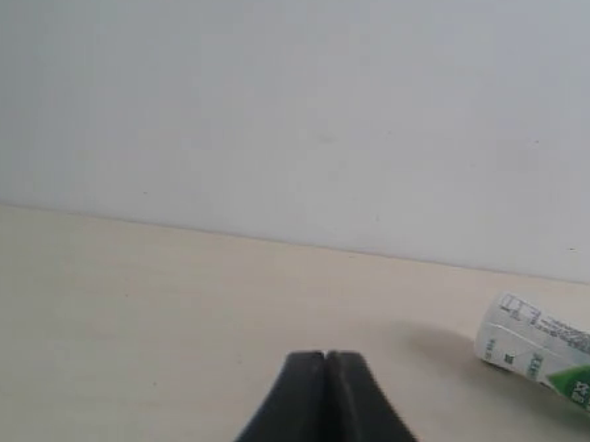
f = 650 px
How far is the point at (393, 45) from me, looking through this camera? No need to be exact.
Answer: 0.64 meters
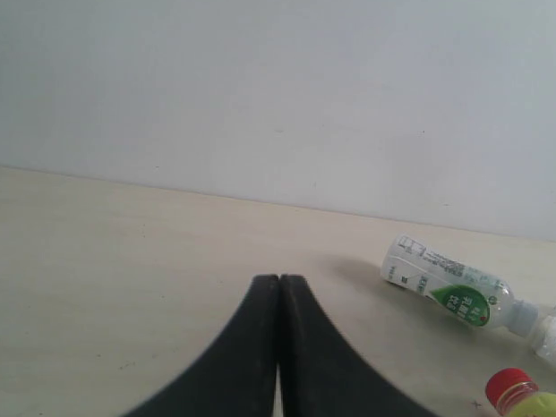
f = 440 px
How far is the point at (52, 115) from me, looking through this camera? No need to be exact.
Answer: 0.61 meters
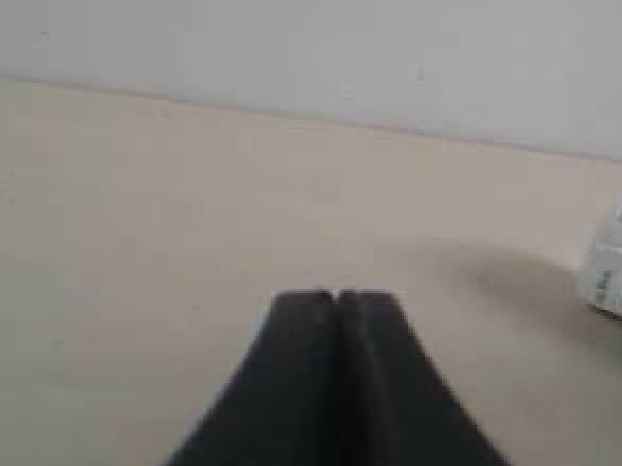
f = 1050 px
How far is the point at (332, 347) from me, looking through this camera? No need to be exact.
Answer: 0.10 meters
